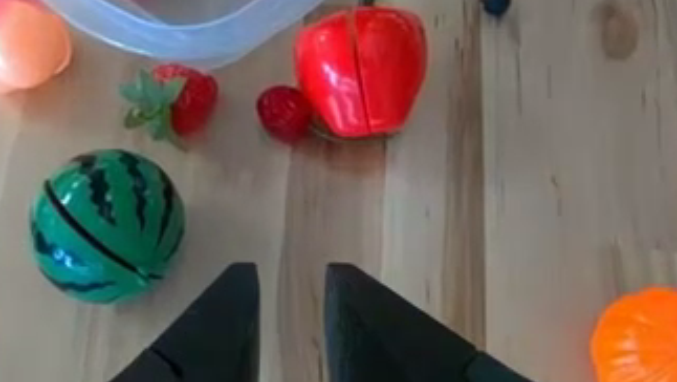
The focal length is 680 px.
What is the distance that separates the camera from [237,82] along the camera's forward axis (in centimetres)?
32.8

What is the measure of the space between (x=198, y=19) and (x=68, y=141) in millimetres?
91

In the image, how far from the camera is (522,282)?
30.1cm

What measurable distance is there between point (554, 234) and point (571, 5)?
0.121 metres

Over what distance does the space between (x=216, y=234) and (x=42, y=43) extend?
0.120 meters

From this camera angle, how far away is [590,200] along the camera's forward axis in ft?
1.034

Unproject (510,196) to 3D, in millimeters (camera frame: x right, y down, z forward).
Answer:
(75, 2, 314)

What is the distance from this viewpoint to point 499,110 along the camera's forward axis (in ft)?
1.082

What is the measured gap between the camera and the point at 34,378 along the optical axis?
0.895 ft

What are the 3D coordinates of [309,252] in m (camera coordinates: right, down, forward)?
(-0.014, 0.027, 0.300)

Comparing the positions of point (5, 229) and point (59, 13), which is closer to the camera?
point (5, 229)

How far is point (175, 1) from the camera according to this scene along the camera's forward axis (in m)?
0.343

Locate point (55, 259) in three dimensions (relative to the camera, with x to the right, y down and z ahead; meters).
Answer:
(-0.106, 0.026, 0.243)

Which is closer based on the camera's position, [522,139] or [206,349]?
[206,349]

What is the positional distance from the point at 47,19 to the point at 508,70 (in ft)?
0.717

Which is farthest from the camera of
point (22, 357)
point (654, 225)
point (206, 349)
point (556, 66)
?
point (556, 66)

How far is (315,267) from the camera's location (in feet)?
0.976

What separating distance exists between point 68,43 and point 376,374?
27.9 centimetres

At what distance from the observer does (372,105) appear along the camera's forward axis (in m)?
0.288

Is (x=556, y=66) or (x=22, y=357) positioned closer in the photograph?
(x=22, y=357)

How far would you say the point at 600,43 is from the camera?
1.132 feet

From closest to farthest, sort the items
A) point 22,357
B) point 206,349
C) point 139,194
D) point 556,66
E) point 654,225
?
point 206,349
point 139,194
point 22,357
point 654,225
point 556,66

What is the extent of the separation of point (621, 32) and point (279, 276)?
0.669ft
